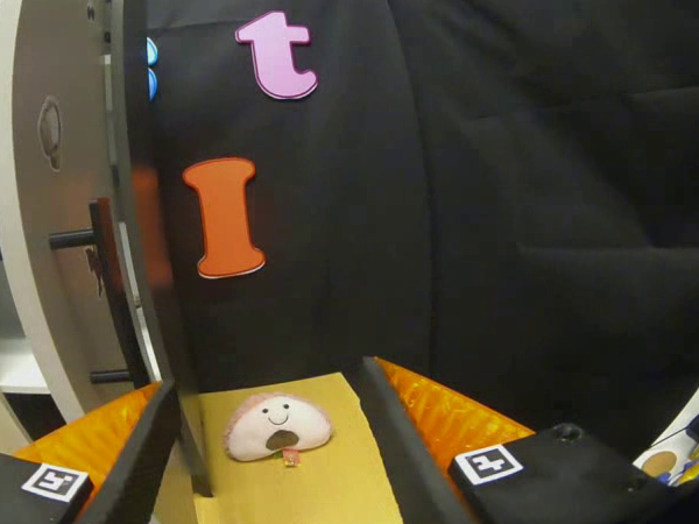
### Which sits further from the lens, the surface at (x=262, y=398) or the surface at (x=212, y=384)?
The surface at (x=212, y=384).

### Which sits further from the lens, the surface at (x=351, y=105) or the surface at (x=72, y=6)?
The surface at (x=351, y=105).

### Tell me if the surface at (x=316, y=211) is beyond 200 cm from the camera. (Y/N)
N.

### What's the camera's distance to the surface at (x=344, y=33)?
89.4 cm.

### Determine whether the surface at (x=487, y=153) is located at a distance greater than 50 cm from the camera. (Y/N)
Y.

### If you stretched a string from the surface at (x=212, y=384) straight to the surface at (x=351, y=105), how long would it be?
100.6 cm.

